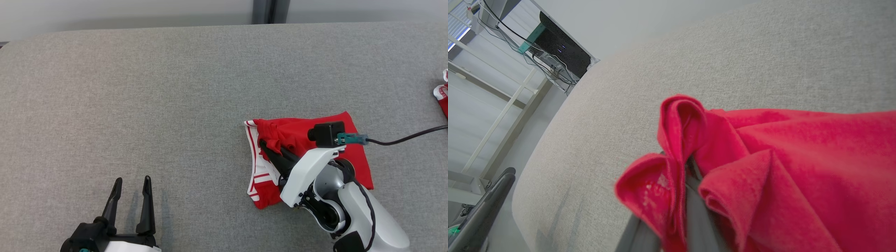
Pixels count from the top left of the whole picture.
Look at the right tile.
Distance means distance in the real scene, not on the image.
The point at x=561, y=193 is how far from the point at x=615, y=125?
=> ~0.143 m
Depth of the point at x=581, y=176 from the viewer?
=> ~0.270 m
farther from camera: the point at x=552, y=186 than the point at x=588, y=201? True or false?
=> True
